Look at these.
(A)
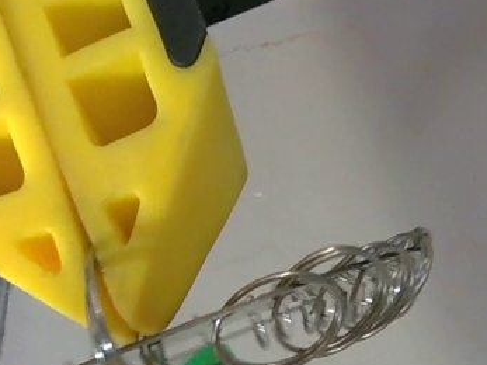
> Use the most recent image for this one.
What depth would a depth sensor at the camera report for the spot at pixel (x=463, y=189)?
35.2cm or so.
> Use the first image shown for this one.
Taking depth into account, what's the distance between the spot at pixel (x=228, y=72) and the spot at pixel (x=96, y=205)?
I'd say 39.0cm.
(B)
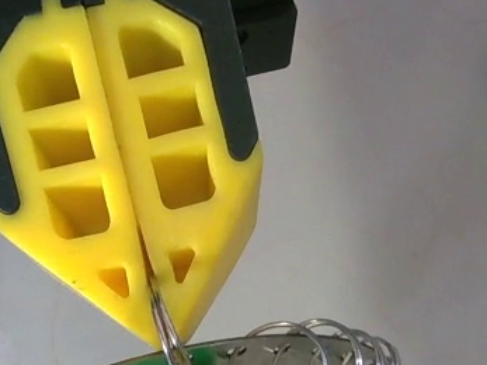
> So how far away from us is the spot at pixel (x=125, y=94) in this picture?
10.0cm, roughly.
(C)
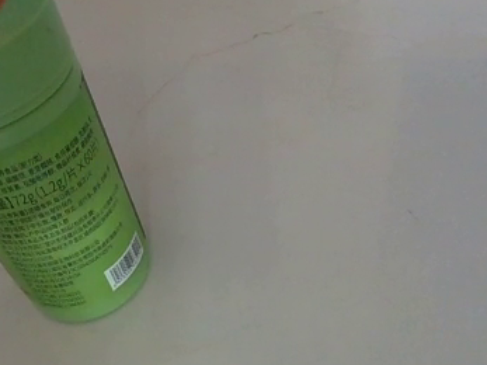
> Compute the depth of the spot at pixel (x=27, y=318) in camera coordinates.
The depth is 19.5cm.
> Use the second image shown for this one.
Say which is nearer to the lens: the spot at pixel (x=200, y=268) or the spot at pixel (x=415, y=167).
Closer: the spot at pixel (x=200, y=268)
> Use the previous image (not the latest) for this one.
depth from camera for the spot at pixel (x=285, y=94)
The camera is 44.6cm from the spot at pixel (x=285, y=94).
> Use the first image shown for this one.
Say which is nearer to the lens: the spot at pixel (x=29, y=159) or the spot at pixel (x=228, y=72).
That's the spot at pixel (x=29, y=159).
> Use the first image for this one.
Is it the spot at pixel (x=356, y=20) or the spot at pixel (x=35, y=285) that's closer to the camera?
The nearer one is the spot at pixel (x=35, y=285).
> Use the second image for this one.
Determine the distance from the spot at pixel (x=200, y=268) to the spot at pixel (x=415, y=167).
The distance is about 33.7cm.
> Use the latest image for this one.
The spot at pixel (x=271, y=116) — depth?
Maybe 25.8cm.
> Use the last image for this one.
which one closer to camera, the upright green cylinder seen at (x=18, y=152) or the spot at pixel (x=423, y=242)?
The upright green cylinder seen at (x=18, y=152) is nearer the lens.
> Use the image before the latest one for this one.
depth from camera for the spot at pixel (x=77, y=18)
Estimated at 10.1cm.
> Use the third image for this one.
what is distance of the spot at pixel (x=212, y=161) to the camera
24.2cm, roughly.
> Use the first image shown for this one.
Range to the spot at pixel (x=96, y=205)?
That's 7.2cm.
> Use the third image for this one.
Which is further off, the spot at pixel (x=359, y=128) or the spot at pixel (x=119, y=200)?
The spot at pixel (x=359, y=128) lies farther out.
